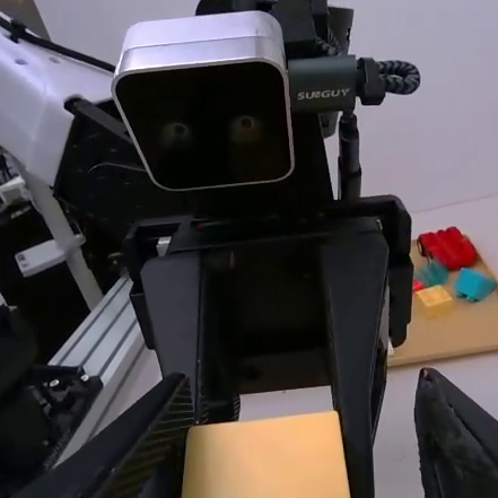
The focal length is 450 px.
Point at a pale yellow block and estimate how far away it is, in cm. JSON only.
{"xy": [281, 457], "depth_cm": 8.6}
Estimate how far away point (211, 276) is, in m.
0.145
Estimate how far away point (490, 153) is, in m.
0.770
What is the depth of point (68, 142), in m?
0.221
